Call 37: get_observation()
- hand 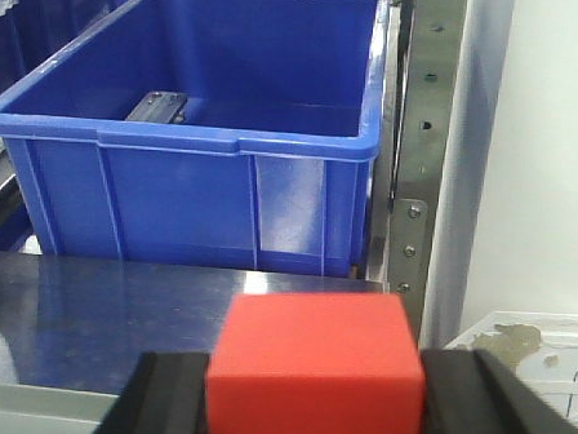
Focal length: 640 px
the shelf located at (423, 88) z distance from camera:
25.7 inches
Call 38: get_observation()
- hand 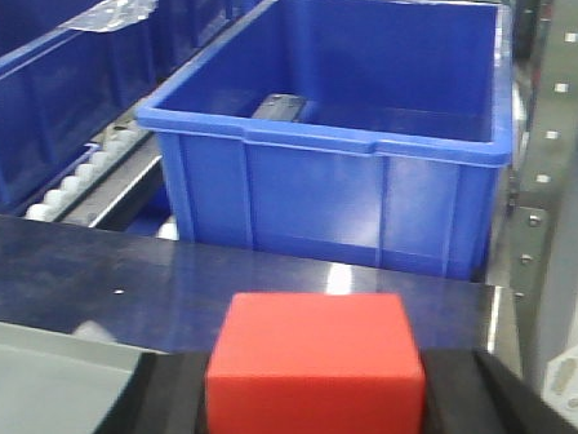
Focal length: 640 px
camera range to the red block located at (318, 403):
3.8 inches
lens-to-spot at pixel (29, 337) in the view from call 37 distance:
20.2 inches
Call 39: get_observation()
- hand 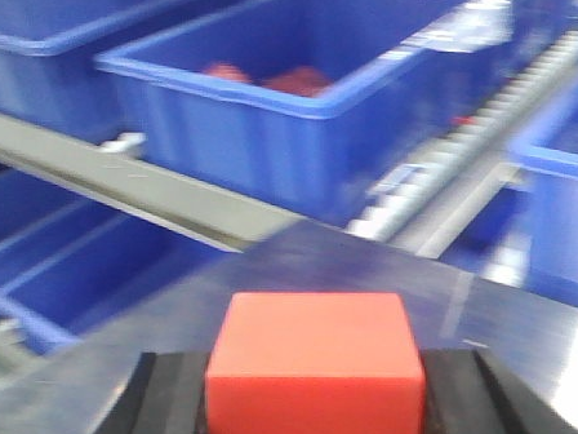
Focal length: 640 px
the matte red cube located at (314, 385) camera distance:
3.9 inches
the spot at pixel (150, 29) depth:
39.6 inches
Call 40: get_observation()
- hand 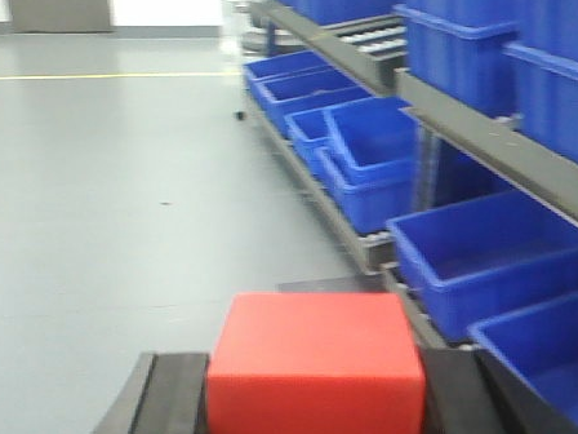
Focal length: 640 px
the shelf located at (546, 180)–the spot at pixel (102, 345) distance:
54.8 inches
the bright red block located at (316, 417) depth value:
4.0 inches
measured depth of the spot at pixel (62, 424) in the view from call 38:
17.2 inches
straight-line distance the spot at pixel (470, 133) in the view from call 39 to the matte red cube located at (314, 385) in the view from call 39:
34.2 inches
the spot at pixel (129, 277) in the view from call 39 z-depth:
59.8 inches
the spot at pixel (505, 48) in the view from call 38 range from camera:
29.8 inches
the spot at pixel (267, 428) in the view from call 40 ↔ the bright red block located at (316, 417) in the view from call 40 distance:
0.3 inches
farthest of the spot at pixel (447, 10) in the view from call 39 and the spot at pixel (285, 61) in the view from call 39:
the spot at pixel (285, 61) in the view from call 39
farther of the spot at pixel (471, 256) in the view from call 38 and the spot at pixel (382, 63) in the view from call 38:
the spot at pixel (382, 63) in the view from call 38
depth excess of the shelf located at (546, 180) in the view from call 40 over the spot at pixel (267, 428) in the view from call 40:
31.5 inches
